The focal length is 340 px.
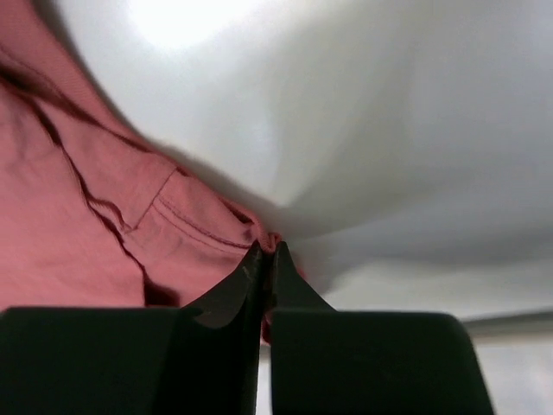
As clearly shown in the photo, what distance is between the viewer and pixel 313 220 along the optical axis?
13.5 cm

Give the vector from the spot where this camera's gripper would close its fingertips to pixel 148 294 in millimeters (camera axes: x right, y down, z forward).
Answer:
(-67, 29, 31)

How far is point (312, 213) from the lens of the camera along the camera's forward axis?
0.435 feet

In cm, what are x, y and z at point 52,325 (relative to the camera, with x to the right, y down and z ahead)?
(-2.3, 1.2, 3.3)

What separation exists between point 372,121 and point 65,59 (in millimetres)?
97

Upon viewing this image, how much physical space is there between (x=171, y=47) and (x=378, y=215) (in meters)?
0.089

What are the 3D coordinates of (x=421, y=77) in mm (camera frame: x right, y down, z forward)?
(37, -34, 90)

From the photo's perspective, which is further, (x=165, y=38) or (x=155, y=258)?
(x=155, y=258)

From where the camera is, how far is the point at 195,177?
13.0 cm

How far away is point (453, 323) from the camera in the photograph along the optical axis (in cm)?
3.3

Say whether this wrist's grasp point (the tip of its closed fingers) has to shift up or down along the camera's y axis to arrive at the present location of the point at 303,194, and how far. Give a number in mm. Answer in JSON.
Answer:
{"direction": "up", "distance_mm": 23}

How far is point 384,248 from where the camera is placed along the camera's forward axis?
138 millimetres

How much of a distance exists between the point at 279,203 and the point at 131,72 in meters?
0.067

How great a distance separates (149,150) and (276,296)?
7.5 cm

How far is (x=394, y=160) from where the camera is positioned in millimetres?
109

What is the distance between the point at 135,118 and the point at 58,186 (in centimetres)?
5.1

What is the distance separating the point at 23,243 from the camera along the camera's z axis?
16.1 cm

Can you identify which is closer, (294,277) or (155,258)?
(294,277)

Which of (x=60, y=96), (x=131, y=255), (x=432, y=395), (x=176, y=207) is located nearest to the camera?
(x=432, y=395)

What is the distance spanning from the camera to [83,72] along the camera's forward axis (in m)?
0.108

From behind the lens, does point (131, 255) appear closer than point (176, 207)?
No

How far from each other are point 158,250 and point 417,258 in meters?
0.113

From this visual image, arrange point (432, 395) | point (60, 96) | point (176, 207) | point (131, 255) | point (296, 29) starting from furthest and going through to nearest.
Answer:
point (131, 255), point (176, 207), point (60, 96), point (296, 29), point (432, 395)

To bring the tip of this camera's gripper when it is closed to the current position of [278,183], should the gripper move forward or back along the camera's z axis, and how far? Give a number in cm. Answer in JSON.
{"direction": "back", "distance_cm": 2.4}

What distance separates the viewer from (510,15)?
0.077m

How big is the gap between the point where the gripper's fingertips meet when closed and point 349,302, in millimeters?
53

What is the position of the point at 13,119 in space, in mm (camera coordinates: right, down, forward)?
(-95, -30, 117)
